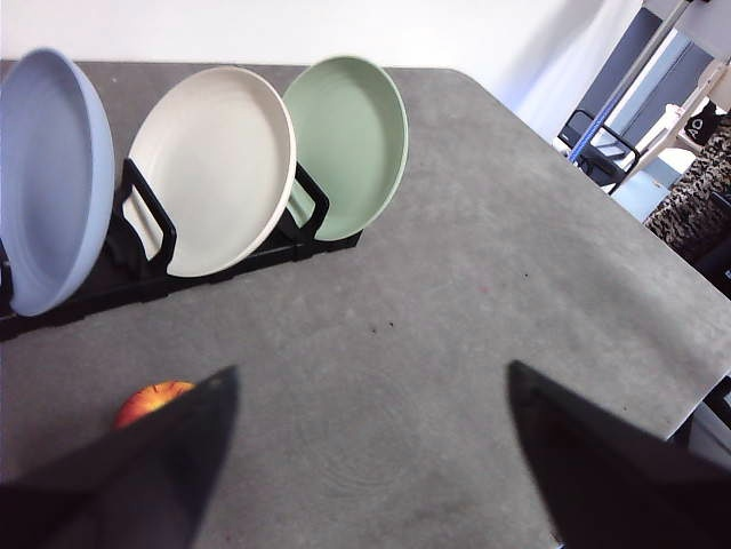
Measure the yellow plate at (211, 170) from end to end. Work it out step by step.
Real size: about 20.0 cm
Edge pixels: (161, 270), (259, 75)
Size in pixels = sqrt((259 - 161)^2 + (270 - 75)^2) = 218 px
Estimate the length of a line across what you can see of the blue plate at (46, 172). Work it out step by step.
Real size: about 18.2 cm
Edge pixels: (58, 52), (58, 305)
Size in pixels = 305 - 52 = 253 px
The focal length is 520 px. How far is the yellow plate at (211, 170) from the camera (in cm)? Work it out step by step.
Distance = focal length * real size / size in pixels = 520 * 20.0 / 218 = 47.7 cm
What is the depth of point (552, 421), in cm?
10.8
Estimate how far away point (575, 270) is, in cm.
76.1
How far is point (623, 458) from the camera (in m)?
0.084
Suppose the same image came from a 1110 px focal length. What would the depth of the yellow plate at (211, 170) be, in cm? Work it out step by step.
Distance = focal length * real size / size in pixels = 1110 * 20.0 / 218 = 101.8 cm
